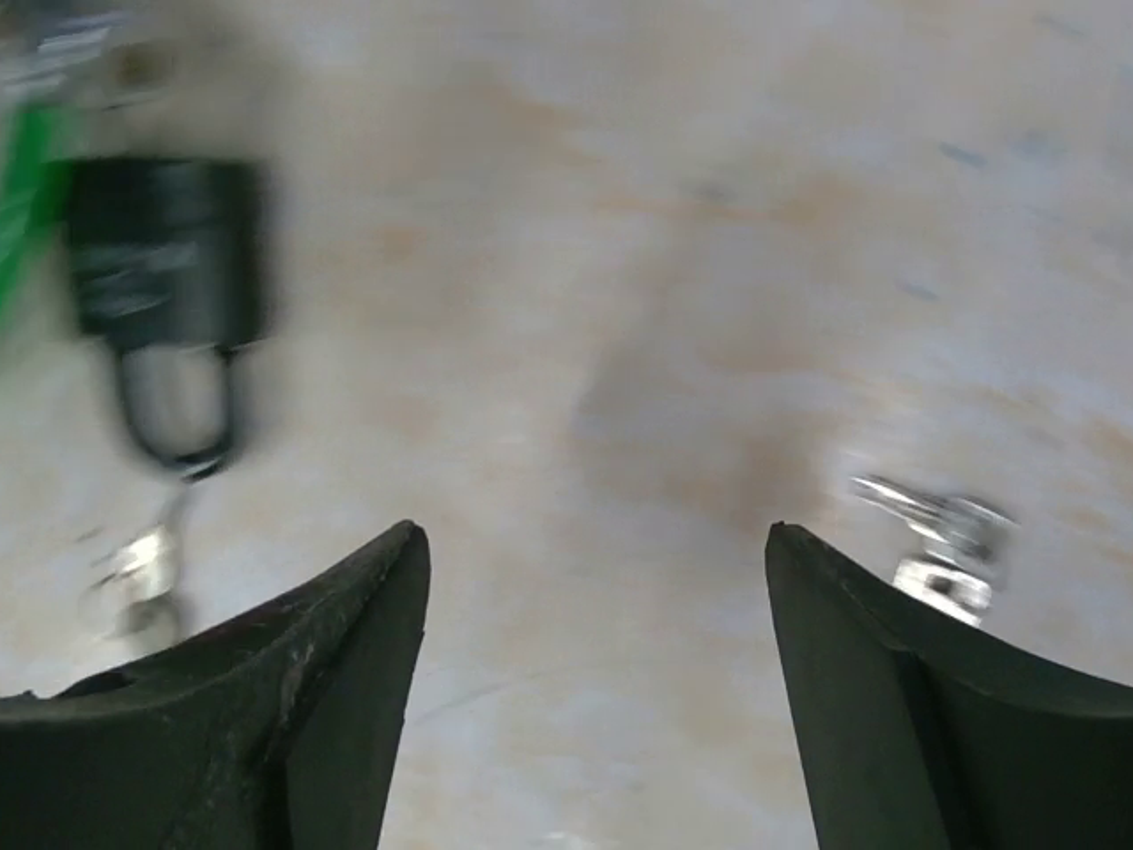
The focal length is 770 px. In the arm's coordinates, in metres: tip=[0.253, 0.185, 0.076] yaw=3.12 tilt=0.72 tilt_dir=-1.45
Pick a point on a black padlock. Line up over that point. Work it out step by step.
Black padlock: at (163, 213)
Where the gripper would land: (638, 466)
Gap right in the image ≈ -0.116 m
Gap up in the image ≈ 0.067 m
Image right, in the arm's axes = (cos(yaw), sin(yaw)) = (cos(3.12), sin(3.12)) = (-1.000, 0.022)
Image up, in the arm's axes = (-sin(yaw), cos(yaw)) = (-0.022, -1.000)
Move = gap right * image right + gap up * image up = -0.116 * (-1.000, 0.022) + 0.067 * (-0.022, -1.000) = (0.115, -0.070) m
Goal = tip + move = (0.253, 0.185) + (0.115, -0.070) = (0.368, 0.115) m
Distance to move = sqrt(0.115^2 + (-0.070)^2) = 0.135 m
Lined up to begin with (within 0.02 m)? 0.135 >= 0.02, so no
